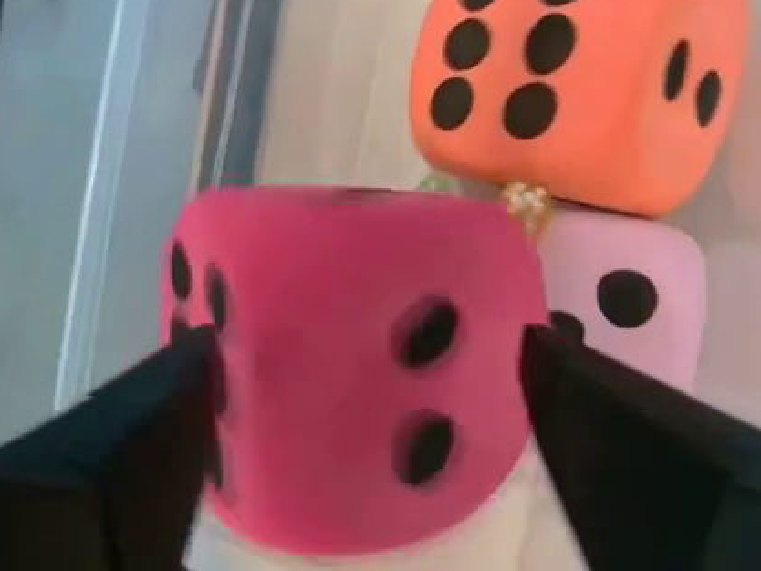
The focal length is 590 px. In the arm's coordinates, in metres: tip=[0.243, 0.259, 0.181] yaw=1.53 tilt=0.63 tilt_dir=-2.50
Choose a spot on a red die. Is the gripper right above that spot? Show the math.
Red die: at (342, 362)
Spot straight below the gripper: (362, 350)
Offset right in the picture ≈ -0.001 m
Offset up in the picture ≈ -0.001 m
Picture right, in the arm's axes = (cos(yaw), sin(yaw)) = (cos(1.53), sin(1.53)) = (0.041, 0.999)
Picture up, in the arm's axes = (-sin(yaw), cos(yaw)) = (-0.999, 0.041)
Move = offset right × picture right + offset up × picture up = -0.001 × (0.041, 0.999) + (-0.001) × (-0.999, 0.041) = (0.001, -0.001) m
Target = tip + move = (0.243, 0.259) + (0.001, -0.001) = (0.244, 0.258) m
Distance to move = √(0.001² + (-0.001)²) = 0.001 m
Lined up (within 0.02 m)? 0.001 < 0.02, so yes
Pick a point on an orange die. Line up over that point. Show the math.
Orange die: at (579, 61)
Spot straight below the gripper: (362, 350)
Offset right in the picture ≈ 0.041 m
Offset up in the picture ≈ 0.080 m
Picture right, in the arm's axes = (cos(yaw), sin(yaw)) = (cos(1.53), sin(1.53)) = (0.041, 0.999)
Picture up, in the arm's axes = (-sin(yaw), cos(yaw)) = (-0.999, 0.041)
Move = offset right × picture right + offset up × picture up = 0.041 × (0.041, 0.999) + 0.080 × (-0.999, 0.041) = (-0.078, 0.044) m
Target = tip + move = (0.243, 0.259) + (-0.078, 0.044) = (0.165, 0.303) m
Distance to move = √((-0.078)² + 0.044²) = 0.090 m
Lined up before the move (within 0.02 m)? 0.090 ≥ 0.02, so no
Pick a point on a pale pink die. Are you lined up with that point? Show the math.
Pale pink die: at (625, 309)
Spot straight below the gripper: (362, 350)
Offset right in the picture ≈ 0.049 m
Offset up in the picture ≈ 0.009 m
Picture right, in the arm's axes = (cos(yaw), sin(yaw)) = (cos(1.53), sin(1.53)) = (0.041, 0.999)
Picture up, in the arm's axes = (-sin(yaw), cos(yaw)) = (-0.999, 0.041)
Move = offset right × picture right + offset up × picture up = 0.049 × (0.041, 0.999) + 0.009 × (-0.999, 0.041) = (-0.007, 0.049) m
Target = tip + move = (0.243, 0.259) + (-0.007, 0.049) = (0.236, 0.308) m
Distance to move = √((-0.007)² + 0.049²) = 0.049 m
Lined up (within 0.02 m)? 0.049 ≥ 0.02, so no
